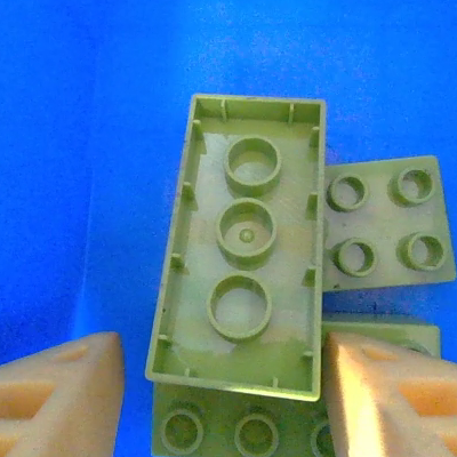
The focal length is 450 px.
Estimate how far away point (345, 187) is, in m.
0.113
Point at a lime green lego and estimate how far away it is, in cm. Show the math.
Location: (237, 328)
Endpoints: (169, 243), (323, 251)
Span in pixels = sqrt((323 - 169)^2 + (251 - 243)^2) = 154 px
Physical span ≈ 3.2 cm
Distance = focal length * physical span / span in pixels = 450 * 3.2 / 154 = 9.4 cm
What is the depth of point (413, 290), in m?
0.117
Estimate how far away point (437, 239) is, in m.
0.107
